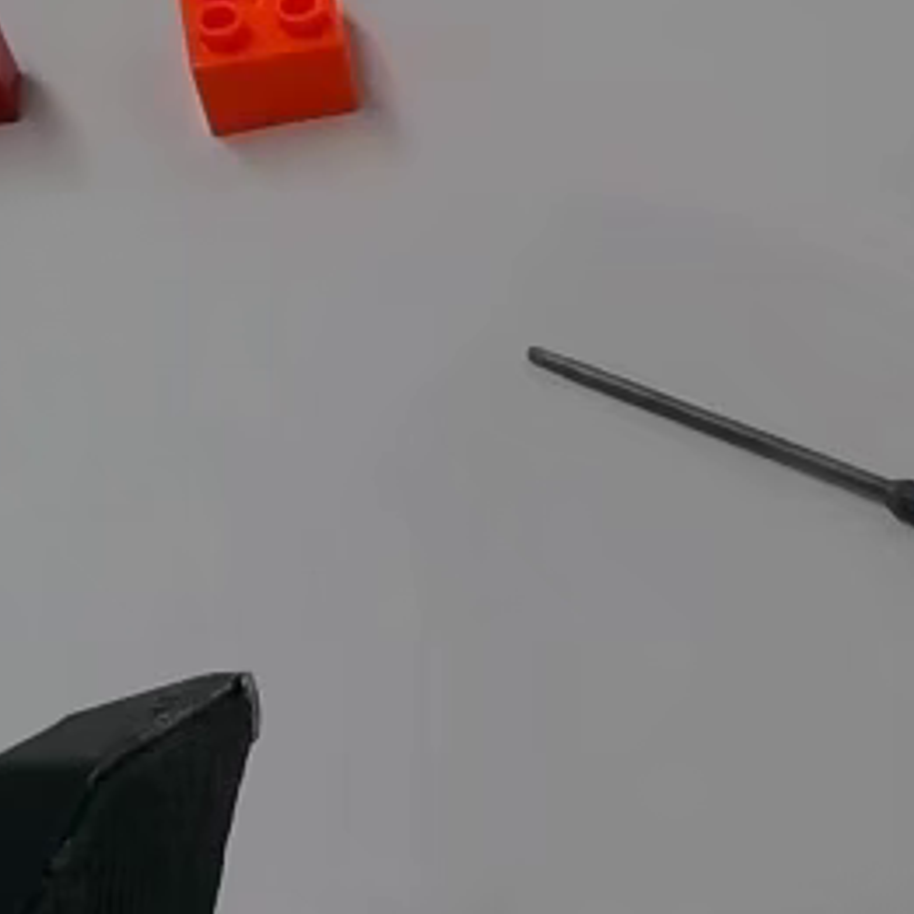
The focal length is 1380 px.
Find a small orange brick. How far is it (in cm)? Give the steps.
Position in the image: (264, 26)
Edges: (186, 48), (341, 16)
Apparent size = sqrt((341 - 186)**2 + (48 - 16)**2) = 158 px
Actual size ~ 3.1 cm
Depth = focal length * actual size / apparent size = 1380 * 3.1 / 158 = 27.1 cm
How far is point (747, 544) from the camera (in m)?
0.237
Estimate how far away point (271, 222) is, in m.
0.278
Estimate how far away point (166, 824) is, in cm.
8.3
